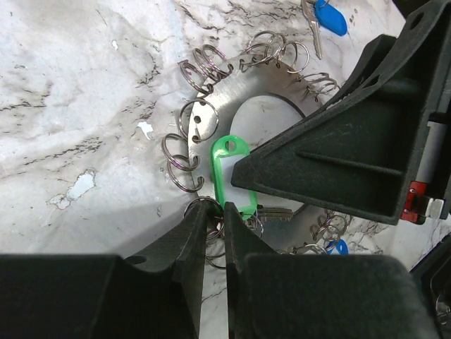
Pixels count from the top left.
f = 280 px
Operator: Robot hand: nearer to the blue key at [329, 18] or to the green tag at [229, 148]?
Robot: the green tag
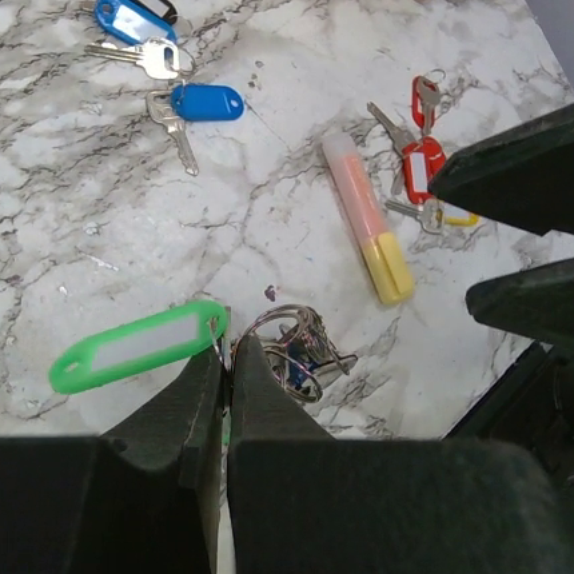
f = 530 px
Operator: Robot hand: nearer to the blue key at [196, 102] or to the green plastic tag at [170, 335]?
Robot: the green plastic tag
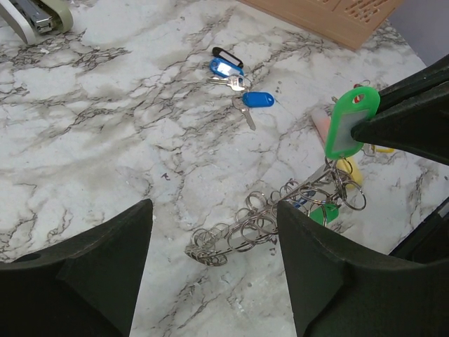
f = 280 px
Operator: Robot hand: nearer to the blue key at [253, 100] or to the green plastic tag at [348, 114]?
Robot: the green plastic tag
